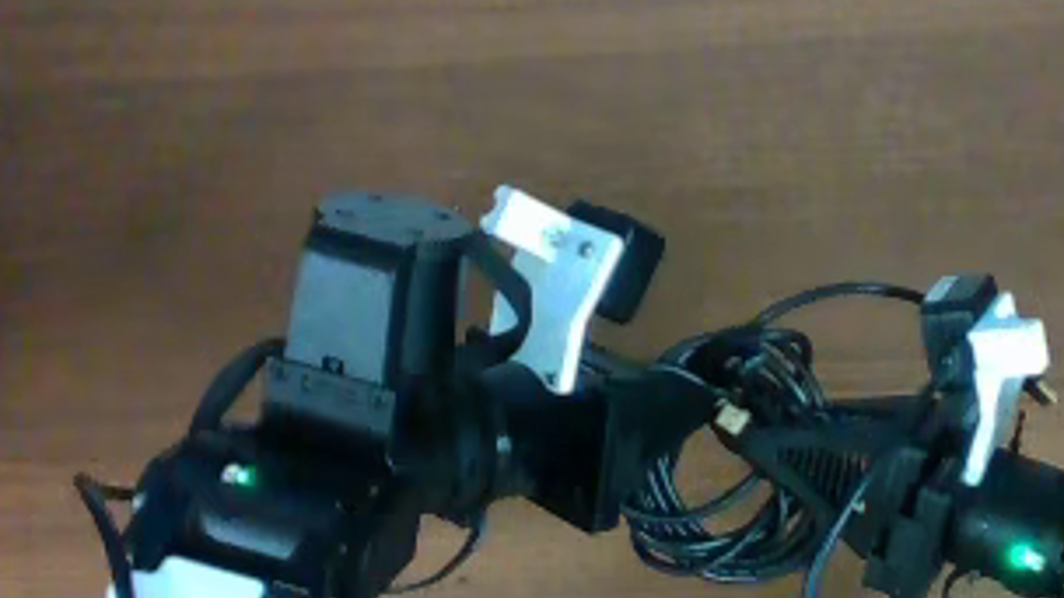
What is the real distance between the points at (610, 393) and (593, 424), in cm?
1.8
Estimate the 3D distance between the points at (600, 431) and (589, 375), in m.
0.024
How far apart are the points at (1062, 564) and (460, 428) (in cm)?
25.6
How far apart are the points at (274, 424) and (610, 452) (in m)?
0.137
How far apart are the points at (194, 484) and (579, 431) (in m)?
0.175
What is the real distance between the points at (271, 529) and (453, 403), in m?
0.122
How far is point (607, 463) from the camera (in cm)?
65.0
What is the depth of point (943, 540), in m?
0.686
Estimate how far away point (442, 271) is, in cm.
58.3
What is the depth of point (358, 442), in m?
0.578
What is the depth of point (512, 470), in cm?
64.7
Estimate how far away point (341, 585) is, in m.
0.540
